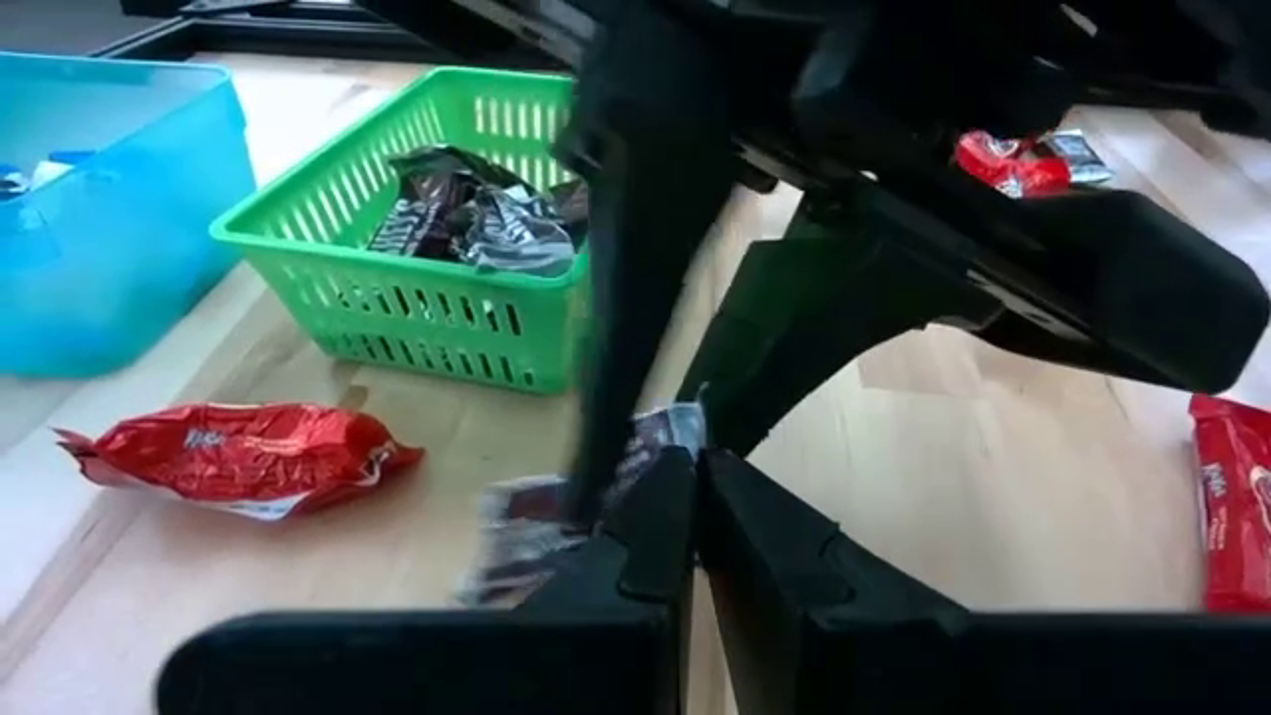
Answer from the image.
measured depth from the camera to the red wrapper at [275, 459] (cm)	17.3
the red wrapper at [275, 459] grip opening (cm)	2.8
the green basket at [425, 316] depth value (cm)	19.3
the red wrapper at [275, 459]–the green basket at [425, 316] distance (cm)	5.6
